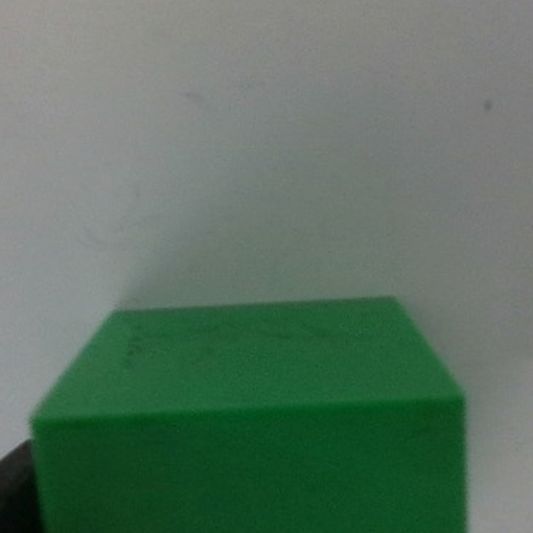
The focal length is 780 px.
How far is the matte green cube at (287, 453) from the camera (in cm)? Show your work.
True size ≈ 5.3 cm
Endpoints: (35, 456), (463, 452)
Size in the image = sqrt((463 - 35)^2 + (456 - 452)^2) = 428 px
Distance from the camera = focal length * true size / size in the image = 780 * 5.3 / 428 = 9.7 cm
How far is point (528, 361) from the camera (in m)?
0.14
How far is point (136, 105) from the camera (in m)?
0.13
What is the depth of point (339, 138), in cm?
13.5
